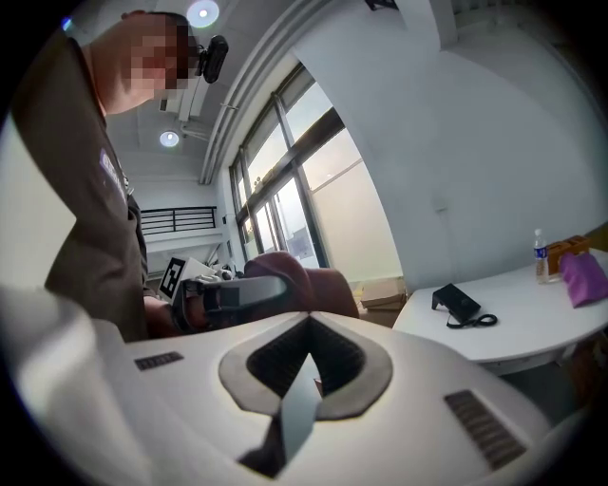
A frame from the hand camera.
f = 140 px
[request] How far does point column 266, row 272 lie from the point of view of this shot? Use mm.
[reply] ~159 mm
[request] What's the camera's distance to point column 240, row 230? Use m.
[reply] ~3.562 m
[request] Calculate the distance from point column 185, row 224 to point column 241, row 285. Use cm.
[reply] ~492.2 cm
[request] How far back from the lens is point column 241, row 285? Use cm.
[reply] ~14.5 cm
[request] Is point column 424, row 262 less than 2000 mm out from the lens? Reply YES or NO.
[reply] YES
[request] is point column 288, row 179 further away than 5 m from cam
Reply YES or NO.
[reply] NO
